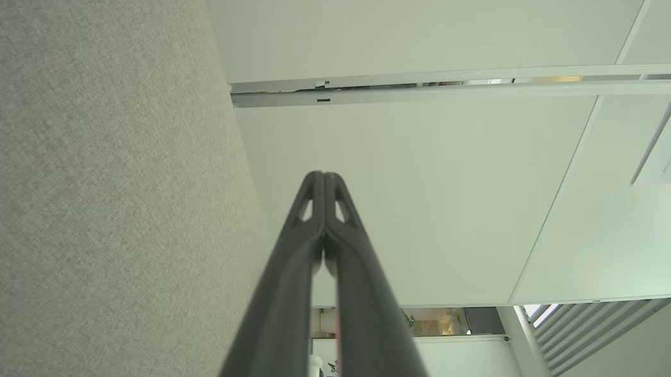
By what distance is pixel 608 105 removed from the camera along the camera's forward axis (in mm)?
819

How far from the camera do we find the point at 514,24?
0.711 m

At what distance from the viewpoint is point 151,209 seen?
0.227 meters

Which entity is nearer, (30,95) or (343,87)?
(30,95)

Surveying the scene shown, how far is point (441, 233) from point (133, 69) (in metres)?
1.086

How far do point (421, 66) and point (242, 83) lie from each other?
0.464 metres

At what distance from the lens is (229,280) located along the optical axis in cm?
39.0

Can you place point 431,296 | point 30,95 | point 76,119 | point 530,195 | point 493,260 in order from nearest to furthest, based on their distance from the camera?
point 30,95, point 76,119, point 530,195, point 493,260, point 431,296

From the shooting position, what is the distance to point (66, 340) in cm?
16.2

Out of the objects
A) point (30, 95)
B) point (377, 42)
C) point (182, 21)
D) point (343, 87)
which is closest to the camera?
point (30, 95)

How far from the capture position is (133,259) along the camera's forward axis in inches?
8.29

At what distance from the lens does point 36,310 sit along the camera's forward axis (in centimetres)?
14.4

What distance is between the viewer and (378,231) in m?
1.133

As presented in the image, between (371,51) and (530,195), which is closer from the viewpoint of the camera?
(371,51)

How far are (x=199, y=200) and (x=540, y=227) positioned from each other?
1148mm

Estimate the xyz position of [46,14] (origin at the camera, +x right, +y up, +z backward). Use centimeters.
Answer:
(-14.5, 8.7, -13.4)

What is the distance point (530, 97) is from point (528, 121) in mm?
72

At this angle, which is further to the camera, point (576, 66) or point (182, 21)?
point (576, 66)

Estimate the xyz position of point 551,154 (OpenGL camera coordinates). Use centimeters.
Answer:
(62.0, 10.0, -92.0)

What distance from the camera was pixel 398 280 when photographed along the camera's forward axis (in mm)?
1291

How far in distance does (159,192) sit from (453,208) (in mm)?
978

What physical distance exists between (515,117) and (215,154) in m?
0.821

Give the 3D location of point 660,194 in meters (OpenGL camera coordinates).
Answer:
(1.015, -0.019, -0.996)
